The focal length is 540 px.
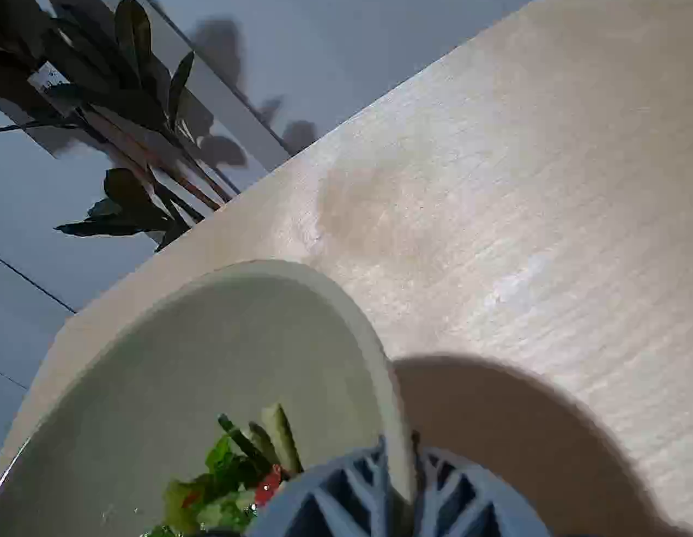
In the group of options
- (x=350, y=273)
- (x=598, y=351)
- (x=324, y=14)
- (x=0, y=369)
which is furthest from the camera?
(x=0, y=369)

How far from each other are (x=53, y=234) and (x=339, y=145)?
210.7 cm

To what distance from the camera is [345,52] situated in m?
1.688

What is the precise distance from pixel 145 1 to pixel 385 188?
1595mm

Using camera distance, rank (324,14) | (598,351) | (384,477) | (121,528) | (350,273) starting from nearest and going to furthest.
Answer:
1. (384,477)
2. (598,351)
3. (121,528)
4. (350,273)
5. (324,14)

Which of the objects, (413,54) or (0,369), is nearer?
(413,54)

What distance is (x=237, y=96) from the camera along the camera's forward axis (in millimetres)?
1809

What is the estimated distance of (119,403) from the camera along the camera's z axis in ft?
0.769

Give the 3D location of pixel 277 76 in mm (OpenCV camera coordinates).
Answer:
(-234, -636, 1761)

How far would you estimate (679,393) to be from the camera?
0.526 feet

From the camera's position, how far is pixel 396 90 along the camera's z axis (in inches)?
18.92

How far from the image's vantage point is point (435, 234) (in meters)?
0.304

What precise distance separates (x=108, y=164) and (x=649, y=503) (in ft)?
6.660

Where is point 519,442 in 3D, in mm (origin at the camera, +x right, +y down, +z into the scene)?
(64, 65, 189)

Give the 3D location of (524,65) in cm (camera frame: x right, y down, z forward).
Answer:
(12.4, -14.4, 36.2)

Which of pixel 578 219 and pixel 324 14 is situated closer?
pixel 578 219

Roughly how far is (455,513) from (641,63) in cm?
29.1

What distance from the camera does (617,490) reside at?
155 millimetres

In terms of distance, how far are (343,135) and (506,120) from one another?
0.625 ft

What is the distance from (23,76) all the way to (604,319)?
1542 mm

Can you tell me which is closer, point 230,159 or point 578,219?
point 578,219

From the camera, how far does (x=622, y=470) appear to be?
6.21 inches

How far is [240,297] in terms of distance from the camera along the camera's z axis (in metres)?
0.197
